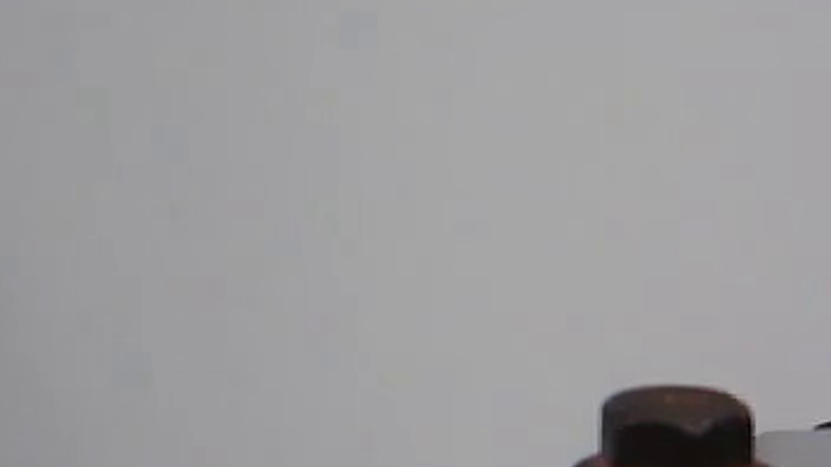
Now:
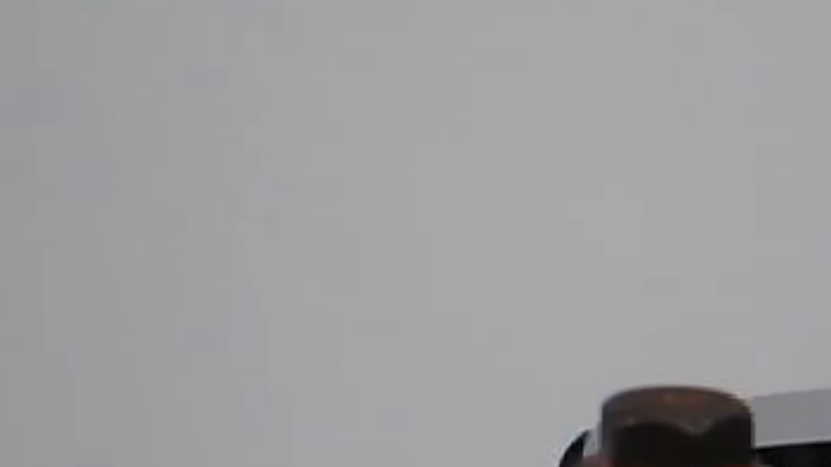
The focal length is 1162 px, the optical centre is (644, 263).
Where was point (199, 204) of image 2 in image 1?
[300, 230]
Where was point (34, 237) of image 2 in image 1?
[147, 264]
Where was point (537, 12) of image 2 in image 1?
[618, 41]
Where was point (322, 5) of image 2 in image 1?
[414, 40]
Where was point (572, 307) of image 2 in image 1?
[655, 325]
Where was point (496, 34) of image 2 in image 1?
[580, 63]
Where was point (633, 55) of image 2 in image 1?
[712, 80]
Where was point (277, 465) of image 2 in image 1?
out of view
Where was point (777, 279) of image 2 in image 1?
out of view
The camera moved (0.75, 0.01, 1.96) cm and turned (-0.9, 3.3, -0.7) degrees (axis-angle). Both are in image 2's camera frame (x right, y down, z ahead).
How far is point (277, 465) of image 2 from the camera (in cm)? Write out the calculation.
Match in image 1: out of view, so can't triangulate
Estimated depth ≈ 70.6 cm
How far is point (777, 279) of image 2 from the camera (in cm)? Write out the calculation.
Match in image 1: out of view, so can't triangulate
Estimated depth ≈ 67.2 cm
